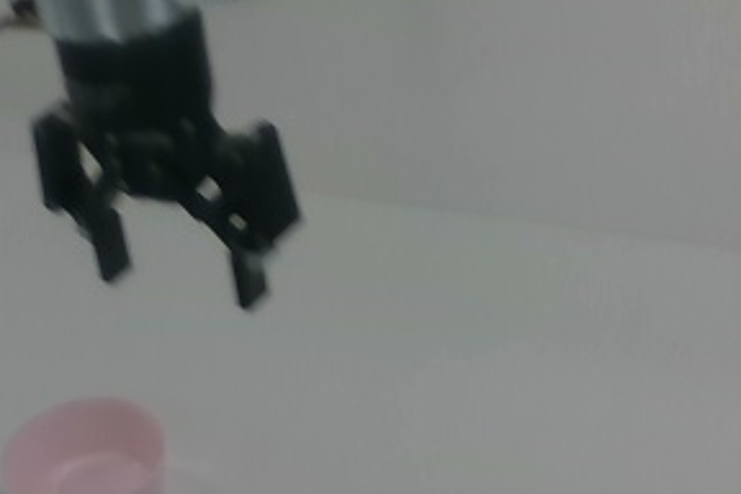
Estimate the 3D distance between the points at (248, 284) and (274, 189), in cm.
6.1
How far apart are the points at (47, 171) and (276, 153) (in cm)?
13.8
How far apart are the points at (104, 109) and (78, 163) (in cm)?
10.1
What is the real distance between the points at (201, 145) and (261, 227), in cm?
5.0
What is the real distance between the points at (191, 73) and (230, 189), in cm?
7.1
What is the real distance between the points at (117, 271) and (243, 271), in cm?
9.5
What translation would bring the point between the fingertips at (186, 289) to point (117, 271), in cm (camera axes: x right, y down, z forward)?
-3.9, -1.0, 1.9
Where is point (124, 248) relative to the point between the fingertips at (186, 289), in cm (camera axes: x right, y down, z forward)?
-3.5, -2.3, 2.1
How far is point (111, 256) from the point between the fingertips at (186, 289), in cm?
4.7
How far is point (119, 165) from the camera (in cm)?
79.8
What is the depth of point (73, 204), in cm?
85.4
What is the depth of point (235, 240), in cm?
79.1
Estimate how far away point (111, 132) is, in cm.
76.2
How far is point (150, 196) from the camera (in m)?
0.810
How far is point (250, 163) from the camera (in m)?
0.757
